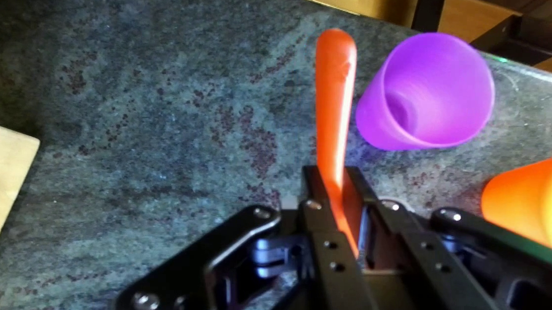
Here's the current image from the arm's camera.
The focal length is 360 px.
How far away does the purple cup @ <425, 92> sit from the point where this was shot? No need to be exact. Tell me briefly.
Depth: 30 cm.
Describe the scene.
A black gripper holds a long orange object with a rounded end over a mottled grey-blue surface with reddish specks. A purple cup is at the upper right, and an orange cup-like object is partly visible at the right edge. A pale, flat-looking item pokes in from the left edge.
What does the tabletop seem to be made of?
It looks like dark stone, or a surface made to look like stone.
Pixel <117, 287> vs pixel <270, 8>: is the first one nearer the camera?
yes
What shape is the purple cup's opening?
Round
